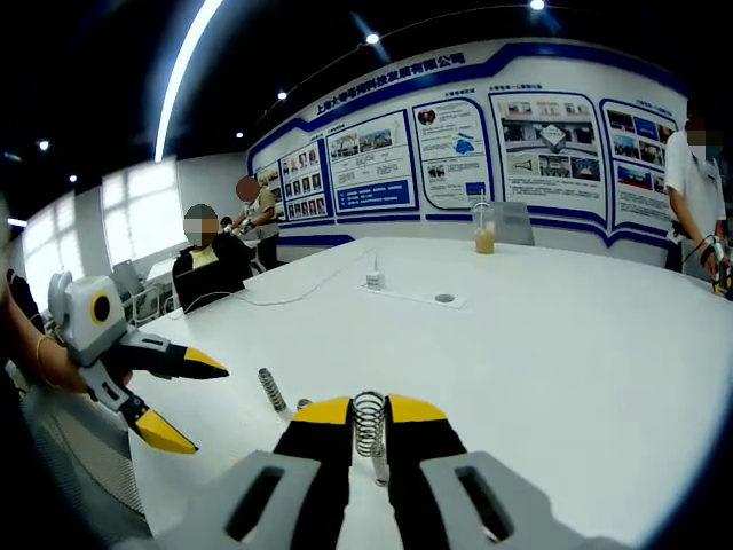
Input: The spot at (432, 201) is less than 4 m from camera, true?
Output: Yes
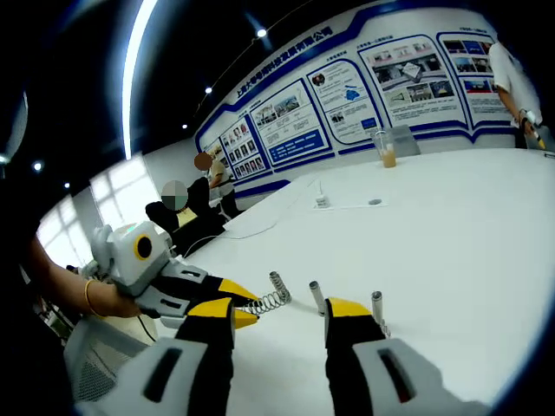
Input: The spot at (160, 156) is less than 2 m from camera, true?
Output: No
